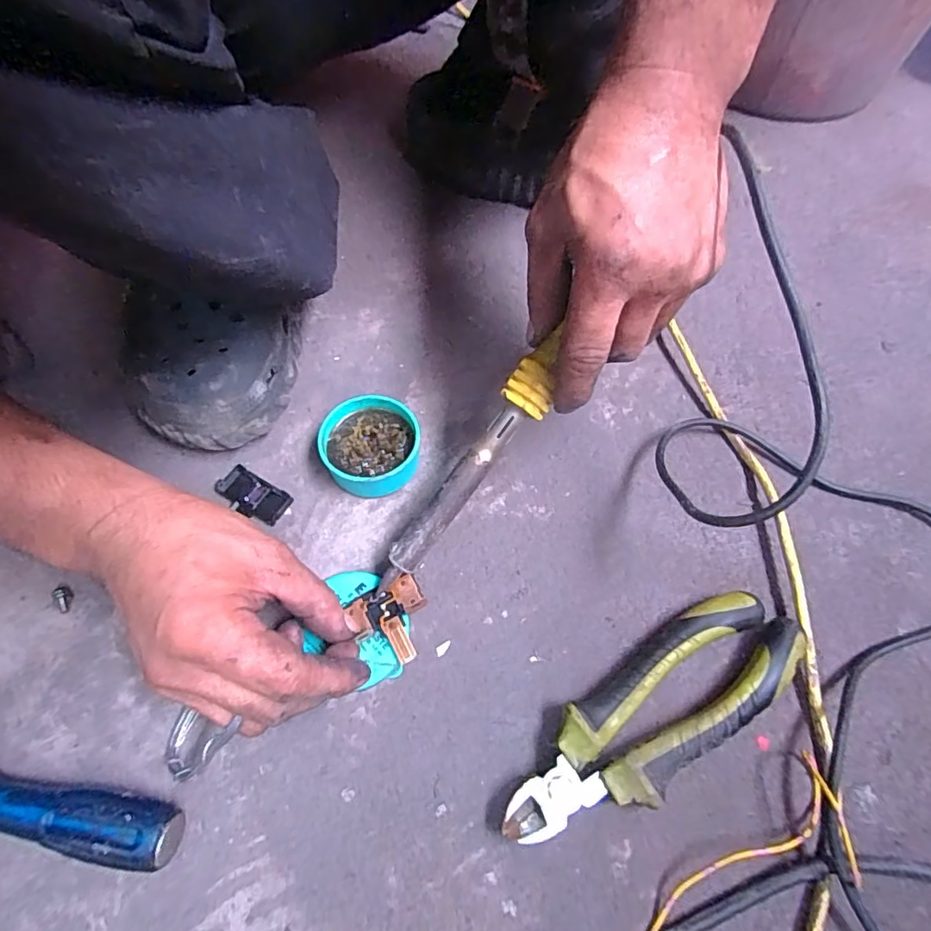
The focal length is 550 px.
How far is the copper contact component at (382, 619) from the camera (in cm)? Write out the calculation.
Edge pixels: (360, 595), (413, 660)
Real size across the line of sight ≈ 4.6 cm
Apparent size = √((413 - 360)² + (660 - 595)²) = 84 px
Depth = focal length × real size / apparent size = 550 × 4.6 / 84 = 30.1 cm
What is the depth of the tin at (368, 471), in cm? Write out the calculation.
Edge pixels: (315, 445), (420, 445)
Real size across the line of sight ≈ 6.6 cm
Apparent size = 420 - 315 = 105 px
Depth = focal length × real size / apparent size = 550 × 6.6 / 105 = 34.6 cm
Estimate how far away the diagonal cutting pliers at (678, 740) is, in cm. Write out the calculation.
Edge pixels: (503, 835), (762, 603)
Real size across the line of sight ≈ 17.9 cm
Apparent size = √((762 - 503)² + (835 - 603)²) = 348 px
Depth = focal length × real size / apparent size = 550 × 17.9 / 348 = 28.3 cm
